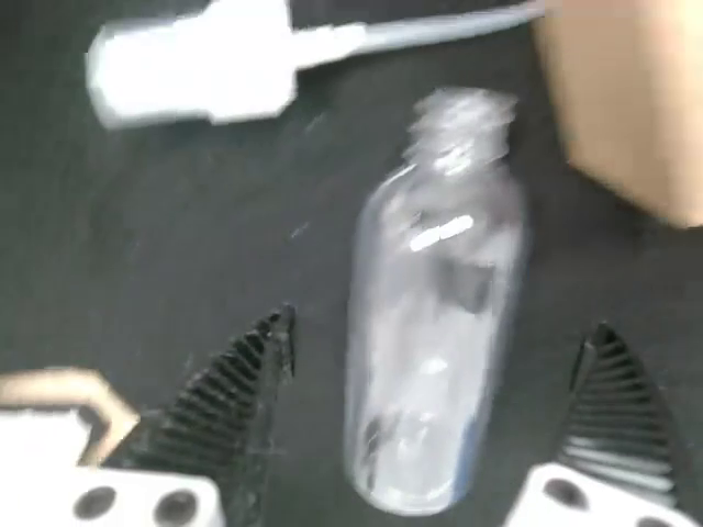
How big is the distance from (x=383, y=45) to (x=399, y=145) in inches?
1.03

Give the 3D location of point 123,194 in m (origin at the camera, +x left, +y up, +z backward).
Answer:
(0.063, 0.018, -0.145)

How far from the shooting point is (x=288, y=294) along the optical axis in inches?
6.25

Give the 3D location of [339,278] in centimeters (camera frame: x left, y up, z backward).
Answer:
(0.1, -0.6, -15.8)

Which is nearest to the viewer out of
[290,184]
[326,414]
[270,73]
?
[270,73]

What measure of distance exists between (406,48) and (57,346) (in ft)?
0.470

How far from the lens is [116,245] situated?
0.151 m

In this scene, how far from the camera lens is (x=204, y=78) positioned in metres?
0.116

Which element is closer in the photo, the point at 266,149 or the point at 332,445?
the point at 266,149

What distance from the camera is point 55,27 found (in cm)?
12.7

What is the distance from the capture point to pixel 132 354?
6.56 inches

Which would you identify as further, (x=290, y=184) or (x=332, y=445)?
(x=332, y=445)

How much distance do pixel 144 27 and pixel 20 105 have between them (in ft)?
0.137

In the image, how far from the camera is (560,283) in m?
0.163

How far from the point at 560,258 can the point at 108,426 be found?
0.165m

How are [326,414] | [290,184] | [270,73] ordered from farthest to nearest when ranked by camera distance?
1. [326,414]
2. [290,184]
3. [270,73]

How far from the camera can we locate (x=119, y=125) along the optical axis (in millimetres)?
136

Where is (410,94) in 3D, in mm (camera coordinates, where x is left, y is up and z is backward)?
(-18, 44, -135)

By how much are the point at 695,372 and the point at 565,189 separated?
0.094 meters

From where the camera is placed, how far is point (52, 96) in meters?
0.134

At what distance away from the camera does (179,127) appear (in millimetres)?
137

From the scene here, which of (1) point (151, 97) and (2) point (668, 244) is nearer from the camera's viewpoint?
(1) point (151, 97)

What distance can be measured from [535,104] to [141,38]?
10.2 cm
